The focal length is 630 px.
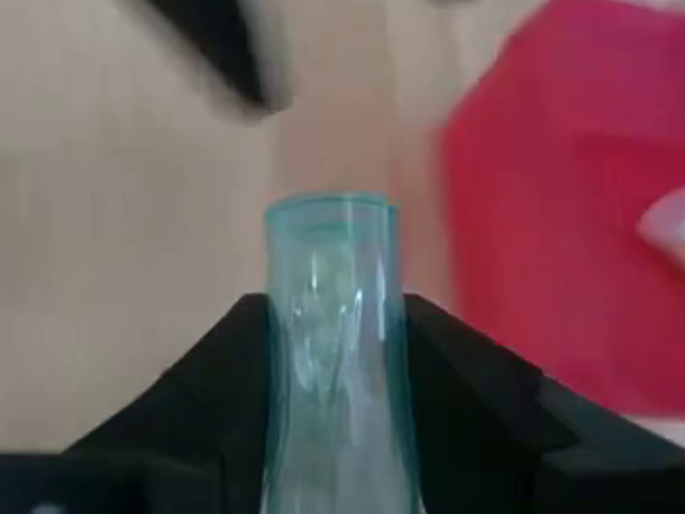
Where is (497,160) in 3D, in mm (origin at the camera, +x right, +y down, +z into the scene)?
(51, -33, 217)

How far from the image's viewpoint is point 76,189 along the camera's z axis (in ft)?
0.597

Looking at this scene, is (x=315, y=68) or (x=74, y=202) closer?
(x=74, y=202)

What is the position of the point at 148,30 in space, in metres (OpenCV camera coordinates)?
(-0.066, -0.078, 0.206)

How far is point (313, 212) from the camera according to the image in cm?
10.2

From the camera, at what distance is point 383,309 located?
101 millimetres

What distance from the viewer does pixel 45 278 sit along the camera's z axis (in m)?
0.172

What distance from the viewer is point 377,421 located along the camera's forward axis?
94 mm

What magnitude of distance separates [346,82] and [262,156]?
0.048 metres

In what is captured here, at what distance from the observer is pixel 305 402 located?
9.4 centimetres

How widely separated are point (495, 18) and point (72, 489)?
28.4cm

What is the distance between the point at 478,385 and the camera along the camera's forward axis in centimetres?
7.7

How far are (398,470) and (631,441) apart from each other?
0.036 meters

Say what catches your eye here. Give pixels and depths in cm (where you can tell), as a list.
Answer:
- red bin [612, 212]: 27.6 cm
- teal-tinted clear bottle [328, 346]

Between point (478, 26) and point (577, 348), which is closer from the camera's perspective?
point (577, 348)

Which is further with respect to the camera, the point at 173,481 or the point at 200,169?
the point at 200,169

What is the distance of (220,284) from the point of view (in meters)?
0.195
